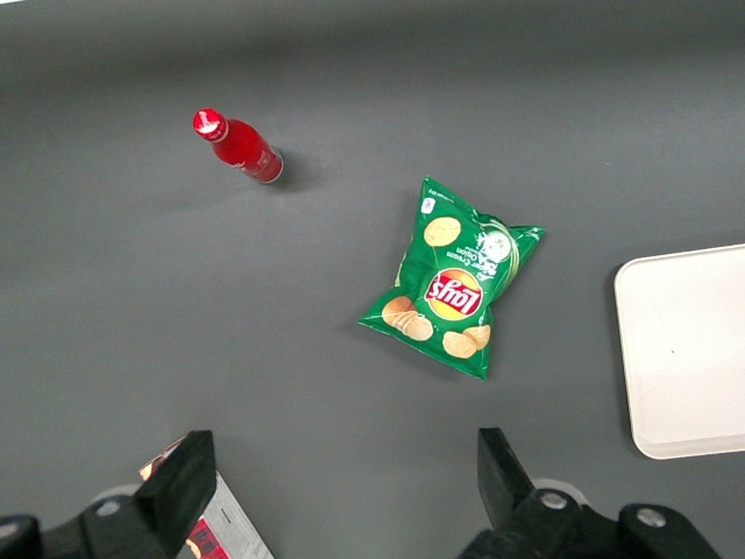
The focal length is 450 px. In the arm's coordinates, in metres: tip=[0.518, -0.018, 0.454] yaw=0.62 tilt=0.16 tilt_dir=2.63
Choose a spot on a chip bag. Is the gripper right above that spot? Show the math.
Chip bag: pixel (463, 256)
Going straight down, the gripper lands at: (387, 322)
Gap right in the image: about 0.093 m
Gap up in the image: about 0.079 m
Image right, in the arm's axes = (cos(yaw), sin(yaw)) = (cos(0.62), sin(0.62)) = (0.814, 0.581)
Image up, in the arm's axes = (-sin(yaw), cos(yaw)) = (-0.581, 0.814)
Move = gap right * image right + gap up * image up = 0.093 * (0.814, 0.581) + 0.079 * (-0.581, 0.814) = (0.030, 0.118) m
New position = tip + move = (0.518, -0.018) + (0.030, 0.118) = (0.548, 0.100) m
Distance to move = sqrt(0.030^2 + 0.118^2) = 0.122 m
Lined up (within 0.02 m)? 0.122 >= 0.02, so no
